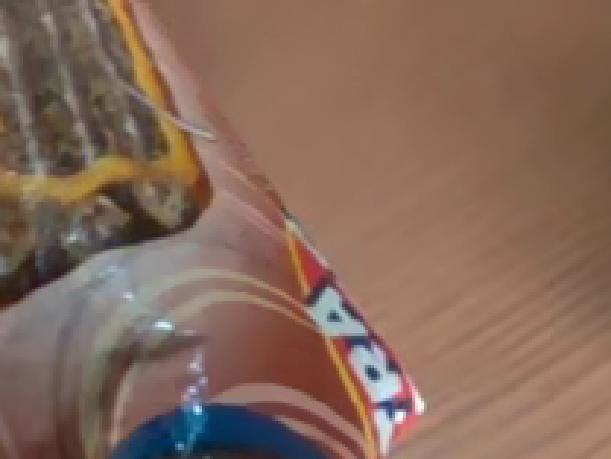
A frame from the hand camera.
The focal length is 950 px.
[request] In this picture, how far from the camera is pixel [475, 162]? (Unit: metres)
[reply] Around 0.260 m.
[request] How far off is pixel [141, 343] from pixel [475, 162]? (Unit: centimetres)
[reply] That's roughly 19.1 cm.
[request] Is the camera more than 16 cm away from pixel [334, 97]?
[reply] Yes.
